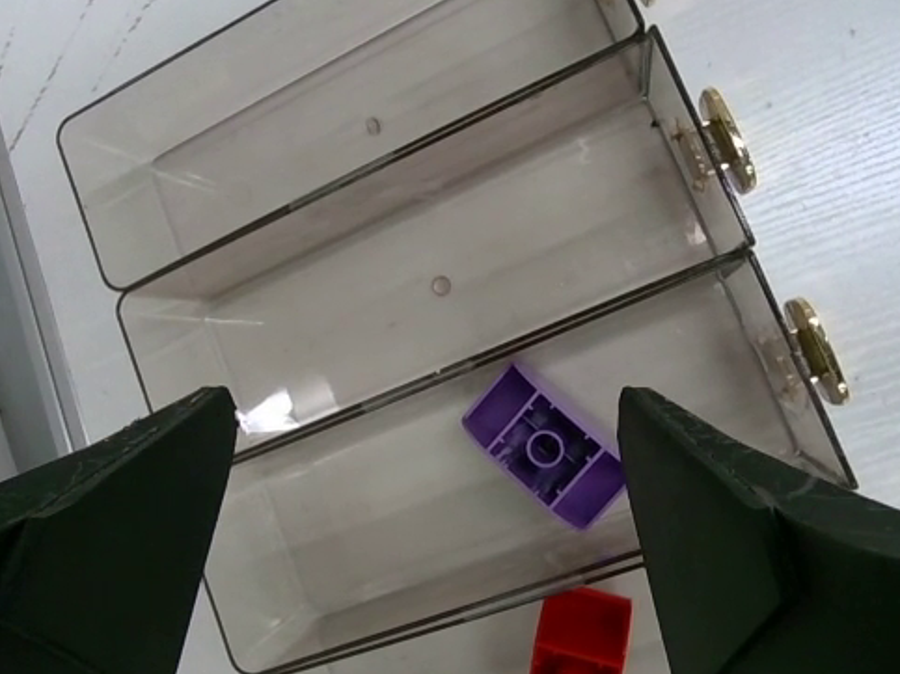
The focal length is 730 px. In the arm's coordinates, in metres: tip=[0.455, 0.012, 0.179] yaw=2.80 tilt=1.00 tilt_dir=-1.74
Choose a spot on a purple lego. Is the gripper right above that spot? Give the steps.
Purple lego: pixel (528, 434)
Where the gripper would land: (526, 393)
Error right in the image ≈ 0.001 m
Error up in the image ≈ -0.015 m
Image right, in the arm's axes = (cos(yaw), sin(yaw)) = (cos(2.80), sin(2.80)) = (-0.942, 0.335)
Image up, in the arm's axes = (-sin(yaw), cos(yaw)) = (-0.335, -0.942)
Move = error right · image right + error up · image up = 0.001 · (-0.942, 0.335) + (-0.015) · (-0.335, -0.942) = (0.004, 0.014) m
Target = tip + move = (0.455, 0.012) + (0.004, 0.014) = (0.459, 0.026) m
Length of the move = √(0.004² + 0.014²) = 0.015 m
Lined up (within 0.02 m)? 0.015 < 0.02, so yes
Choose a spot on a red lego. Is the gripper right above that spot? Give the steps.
Red lego: pixel (582, 639)
Where the gripper would land: (526, 393)
Error right in the image ≈ 0.019 m
Error up in the image ≈ -0.088 m
Image right, in the arm's axes = (cos(yaw), sin(yaw)) = (cos(2.80), sin(2.80)) = (-0.942, 0.335)
Image up, in the arm's axes = (-sin(yaw), cos(yaw)) = (-0.335, -0.942)
Move = error right · image right + error up · image up = 0.019 · (-0.942, 0.335) + (-0.088) · (-0.335, -0.942) = (0.012, 0.089) m
Target = tip + move = (0.455, 0.012) + (0.012, 0.089) = (0.467, 0.101) m
Length of the move = √(0.012² + 0.089²) = 0.090 m
Lined up (within 0.02 m)? 0.090 ≥ 0.02, so no
